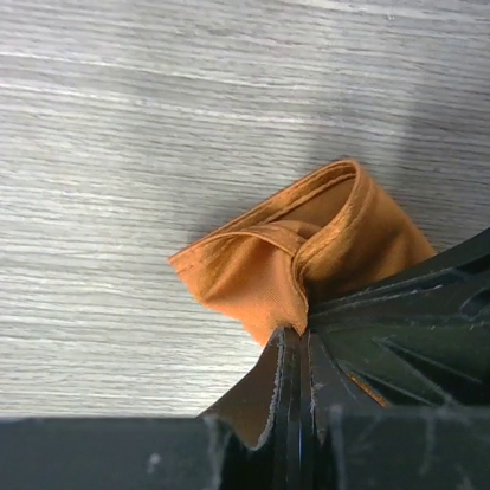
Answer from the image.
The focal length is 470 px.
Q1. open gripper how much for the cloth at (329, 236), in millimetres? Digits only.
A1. 41

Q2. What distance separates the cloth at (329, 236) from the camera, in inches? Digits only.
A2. 6.0

